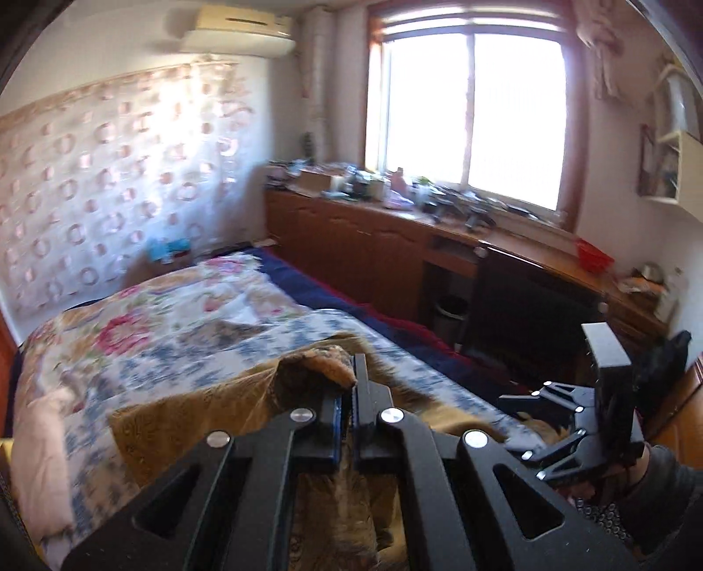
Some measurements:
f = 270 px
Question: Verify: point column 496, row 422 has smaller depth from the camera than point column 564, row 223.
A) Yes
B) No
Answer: A) Yes

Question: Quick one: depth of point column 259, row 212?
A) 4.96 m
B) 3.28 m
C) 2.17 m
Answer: C) 2.17 m

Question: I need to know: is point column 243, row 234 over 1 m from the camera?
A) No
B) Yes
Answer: B) Yes

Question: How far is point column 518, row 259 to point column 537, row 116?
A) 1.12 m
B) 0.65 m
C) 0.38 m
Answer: A) 1.12 m

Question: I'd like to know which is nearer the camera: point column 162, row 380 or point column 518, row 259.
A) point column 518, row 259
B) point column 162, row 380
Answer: B) point column 162, row 380

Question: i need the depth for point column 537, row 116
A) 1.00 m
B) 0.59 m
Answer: A) 1.00 m

